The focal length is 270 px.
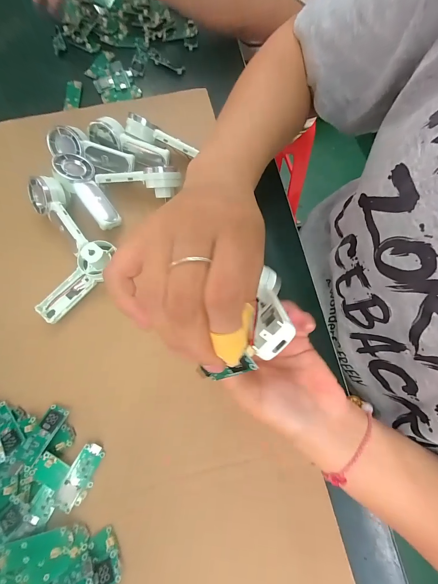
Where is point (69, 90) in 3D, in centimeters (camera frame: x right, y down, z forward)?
(-19.8, -26.7, 35.3)

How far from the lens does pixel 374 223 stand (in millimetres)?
196

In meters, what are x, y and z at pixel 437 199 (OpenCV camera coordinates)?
(0.128, -0.054, 0.157)

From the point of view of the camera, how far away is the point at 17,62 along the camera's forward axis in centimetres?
39.1

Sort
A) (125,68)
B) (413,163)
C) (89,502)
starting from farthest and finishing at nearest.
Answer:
1. (125,68)
2. (89,502)
3. (413,163)

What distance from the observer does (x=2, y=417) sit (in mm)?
231

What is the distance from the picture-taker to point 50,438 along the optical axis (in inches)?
8.70

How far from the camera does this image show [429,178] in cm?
15.8

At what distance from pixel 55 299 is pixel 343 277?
277 mm

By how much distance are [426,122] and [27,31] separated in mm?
541

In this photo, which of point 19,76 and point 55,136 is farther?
point 19,76

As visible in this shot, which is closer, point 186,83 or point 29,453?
point 29,453

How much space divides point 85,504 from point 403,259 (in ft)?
0.999

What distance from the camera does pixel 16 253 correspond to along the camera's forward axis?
1.082 ft

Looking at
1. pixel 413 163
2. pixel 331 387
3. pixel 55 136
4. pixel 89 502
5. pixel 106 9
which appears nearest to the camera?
pixel 413 163

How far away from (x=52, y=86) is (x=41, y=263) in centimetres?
27.5

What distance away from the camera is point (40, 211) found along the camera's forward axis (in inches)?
11.18

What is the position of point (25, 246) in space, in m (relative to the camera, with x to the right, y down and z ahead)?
(-0.241, -0.057, 0.333)

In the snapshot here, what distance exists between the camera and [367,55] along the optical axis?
20.4 centimetres

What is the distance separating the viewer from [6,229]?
330mm

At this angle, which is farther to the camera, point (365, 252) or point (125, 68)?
point (125, 68)

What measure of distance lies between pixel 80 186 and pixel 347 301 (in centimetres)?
28.9

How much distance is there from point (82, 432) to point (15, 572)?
95 millimetres
